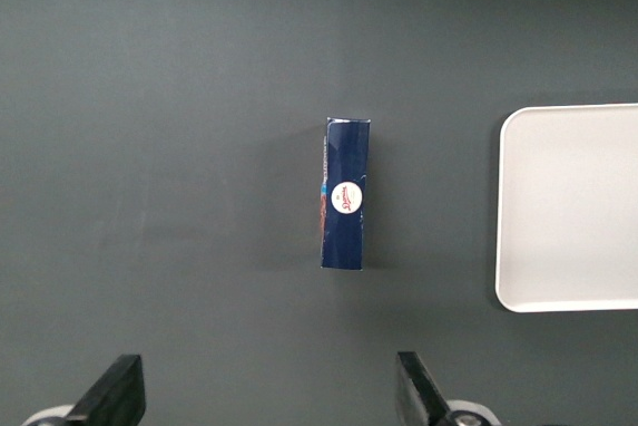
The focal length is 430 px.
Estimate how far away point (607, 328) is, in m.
0.573
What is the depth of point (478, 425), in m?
0.100
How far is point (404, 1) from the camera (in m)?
0.520
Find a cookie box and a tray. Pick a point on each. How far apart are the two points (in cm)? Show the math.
Cookie box: at (344, 194), depth ~ 44.1 cm
Tray: at (577, 209), depth ~ 54.9 cm
Difference in the image plane ~ 31.0 cm
Depth difference = 54.9 - 44.1 = 10.8 cm
Straight-line distance = sqrt(difference in the image plane**2 + depth difference**2) = sqrt(31.0**2 + 10.8**2) = 32.8 cm
